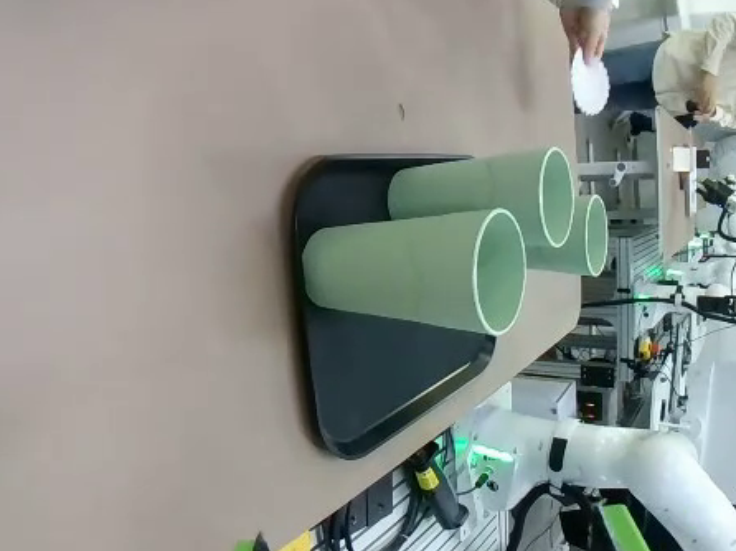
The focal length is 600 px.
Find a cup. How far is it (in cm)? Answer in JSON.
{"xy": [532, 185], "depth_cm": 46.9}
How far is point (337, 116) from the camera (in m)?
0.484
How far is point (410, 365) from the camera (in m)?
0.603
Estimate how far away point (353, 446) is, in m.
0.519
